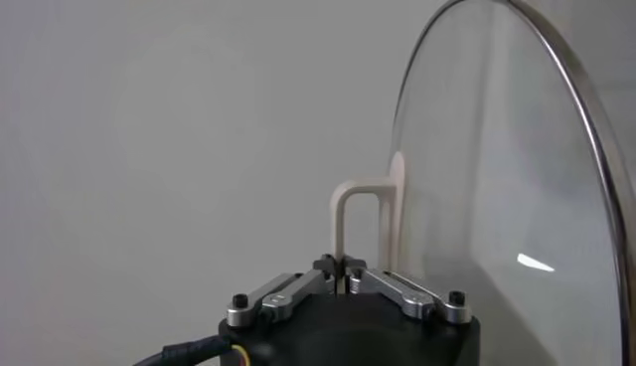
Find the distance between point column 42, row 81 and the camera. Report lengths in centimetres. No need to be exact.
60 centimetres or so.
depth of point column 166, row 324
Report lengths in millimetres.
Its depth is about 718 millimetres.
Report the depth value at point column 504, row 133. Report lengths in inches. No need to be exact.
About 18 inches.
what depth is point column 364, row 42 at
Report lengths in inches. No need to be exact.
It's roughly 21 inches from the lens.
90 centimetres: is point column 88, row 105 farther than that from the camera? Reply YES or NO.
NO
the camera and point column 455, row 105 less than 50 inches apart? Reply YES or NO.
YES
